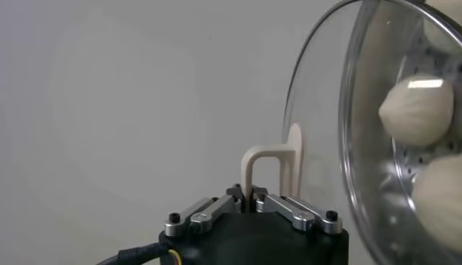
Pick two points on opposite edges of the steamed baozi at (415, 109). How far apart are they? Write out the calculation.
Actual size ~ 7.3 cm
Endpoints: (414, 144), (417, 75)
Size in pixels = sqrt((417 - 414)**2 + (144 - 75)**2) = 69 px
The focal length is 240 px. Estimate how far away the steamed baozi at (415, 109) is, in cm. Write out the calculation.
Distance from the camera = focal length * actual size / size in pixels = 240 * 7.3 / 69 = 25.4 cm
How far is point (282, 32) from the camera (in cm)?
52.8
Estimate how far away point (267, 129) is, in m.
0.556
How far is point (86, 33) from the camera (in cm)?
57.2
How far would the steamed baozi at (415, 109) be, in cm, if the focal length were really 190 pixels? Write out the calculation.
Distance from the camera = focal length * actual size / size in pixels = 190 * 7.3 / 69 = 20.1 cm
